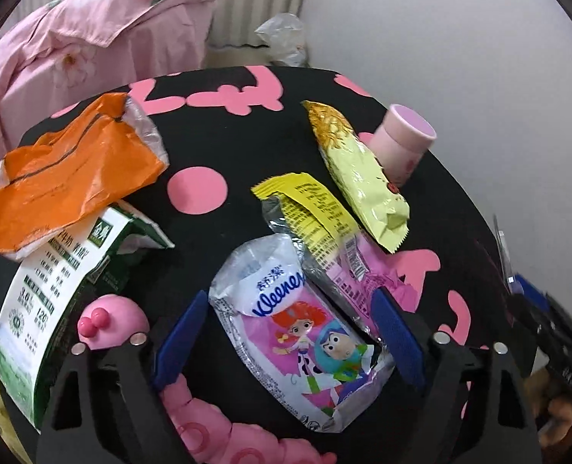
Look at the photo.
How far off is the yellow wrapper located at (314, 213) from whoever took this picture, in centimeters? 13.1 centimeters
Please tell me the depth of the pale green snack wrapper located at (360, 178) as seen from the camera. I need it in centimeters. 16.1 centimeters
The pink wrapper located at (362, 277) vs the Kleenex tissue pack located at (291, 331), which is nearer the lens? the Kleenex tissue pack
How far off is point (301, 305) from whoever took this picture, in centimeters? 10.2 centimeters
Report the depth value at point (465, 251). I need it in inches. 7.5 inches
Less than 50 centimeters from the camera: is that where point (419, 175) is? yep
